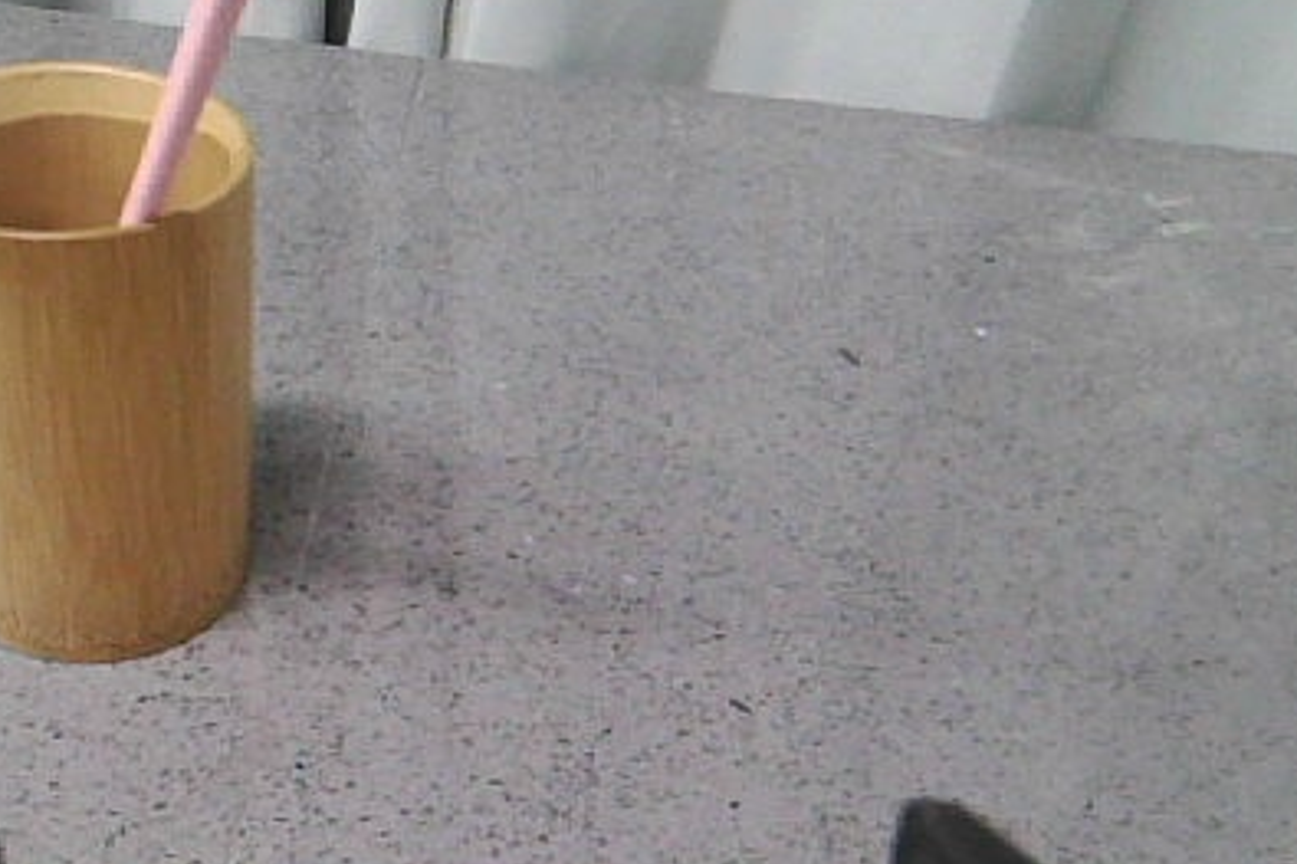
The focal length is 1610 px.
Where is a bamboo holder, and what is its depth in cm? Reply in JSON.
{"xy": [77, 343], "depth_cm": 34.5}
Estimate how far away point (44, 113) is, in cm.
39.0
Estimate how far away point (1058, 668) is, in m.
0.442
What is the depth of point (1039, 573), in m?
0.472
